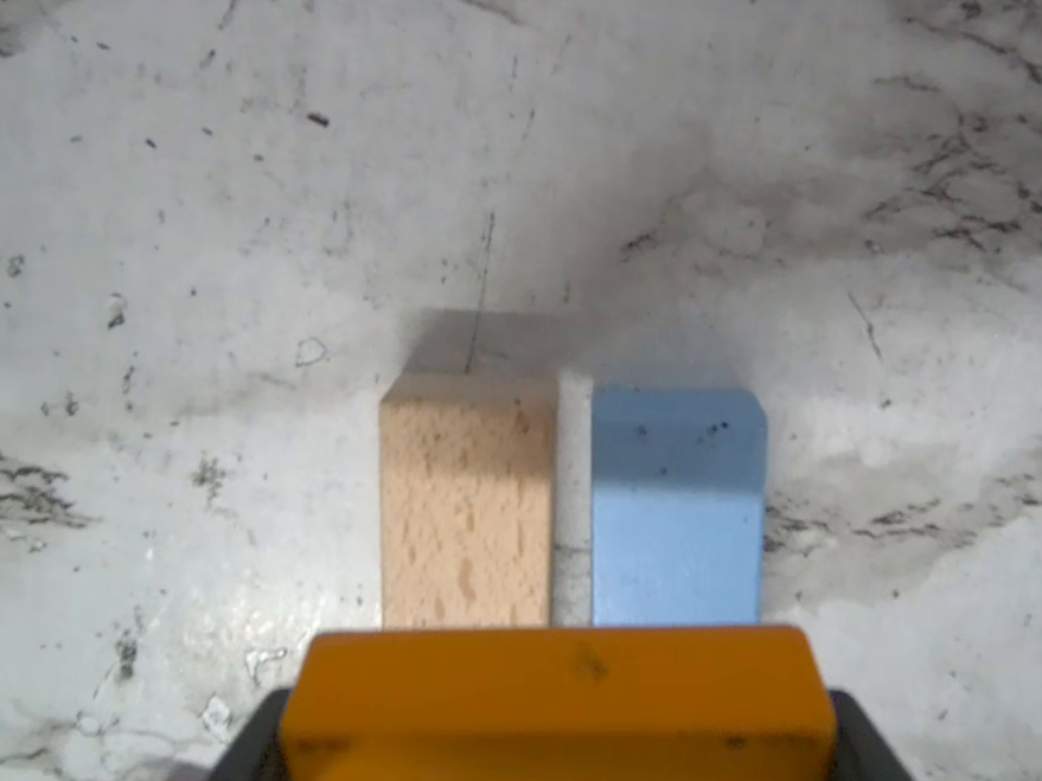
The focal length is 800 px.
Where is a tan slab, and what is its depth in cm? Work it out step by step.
Pixel: (462, 429)
Edges: (382, 501), (551, 501)
Size in the image = 551 − 382 = 169 px
Actual size ≈ 2.8 cm
Depth = focal length × actual size / size in the image = 800 × 2.8 / 169 = 13.3 cm
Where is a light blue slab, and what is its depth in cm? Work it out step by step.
Pixel: (676, 440)
Edges: (593, 507), (762, 507)
Size in the image = 762 − 593 = 169 px
Actual size ≈ 2.8 cm
Depth = focal length × actual size / size in the image = 800 × 2.8 / 169 = 13.3 cm
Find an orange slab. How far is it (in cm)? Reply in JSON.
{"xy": [525, 775], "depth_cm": 8.1}
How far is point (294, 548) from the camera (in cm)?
15.1
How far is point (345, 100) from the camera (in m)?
0.135
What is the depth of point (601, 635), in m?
0.090
